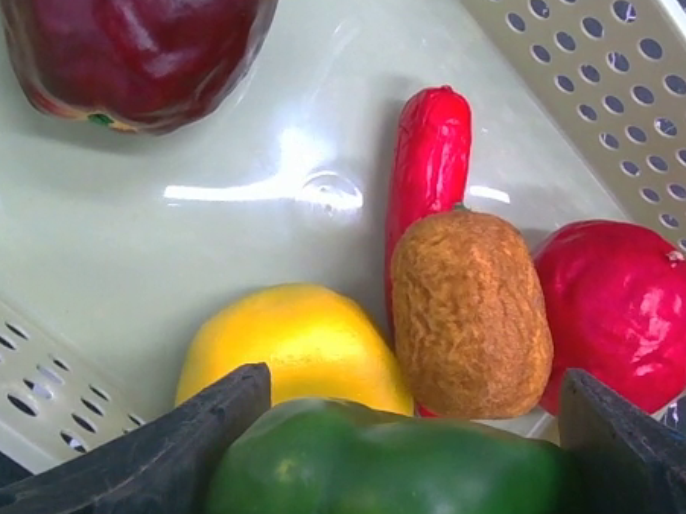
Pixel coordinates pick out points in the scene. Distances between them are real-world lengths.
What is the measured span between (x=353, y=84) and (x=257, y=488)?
0.19m

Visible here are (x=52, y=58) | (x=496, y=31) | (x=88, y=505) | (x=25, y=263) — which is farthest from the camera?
(x=496, y=31)

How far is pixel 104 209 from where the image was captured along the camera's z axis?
0.23 metres

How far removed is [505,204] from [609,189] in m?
0.05

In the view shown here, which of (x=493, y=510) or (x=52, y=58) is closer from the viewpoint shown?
(x=493, y=510)

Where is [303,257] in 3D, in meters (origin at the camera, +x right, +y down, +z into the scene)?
(-0.014, 0.001, 0.247)

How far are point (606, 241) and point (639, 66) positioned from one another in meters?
0.06

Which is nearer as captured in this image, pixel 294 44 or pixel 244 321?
pixel 244 321

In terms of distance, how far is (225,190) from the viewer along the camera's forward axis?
0.786ft

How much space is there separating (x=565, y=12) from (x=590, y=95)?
0.04 m

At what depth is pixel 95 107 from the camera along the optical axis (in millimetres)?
186

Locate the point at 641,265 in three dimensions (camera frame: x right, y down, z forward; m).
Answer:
(0.098, 0.003, 0.207)

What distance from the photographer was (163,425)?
107mm

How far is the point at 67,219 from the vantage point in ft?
0.75

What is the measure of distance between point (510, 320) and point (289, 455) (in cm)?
10.8

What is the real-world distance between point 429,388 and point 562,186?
0.417ft

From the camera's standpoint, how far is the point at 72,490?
3.18 inches

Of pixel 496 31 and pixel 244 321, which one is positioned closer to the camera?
pixel 244 321

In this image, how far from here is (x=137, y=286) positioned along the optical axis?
234mm

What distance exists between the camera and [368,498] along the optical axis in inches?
3.33

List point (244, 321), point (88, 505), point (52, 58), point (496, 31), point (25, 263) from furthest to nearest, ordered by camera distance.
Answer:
point (496, 31)
point (25, 263)
point (244, 321)
point (52, 58)
point (88, 505)

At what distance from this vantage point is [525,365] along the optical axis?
0.19m

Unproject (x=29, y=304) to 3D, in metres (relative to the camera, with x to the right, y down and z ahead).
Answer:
(-0.101, 0.016, 0.225)
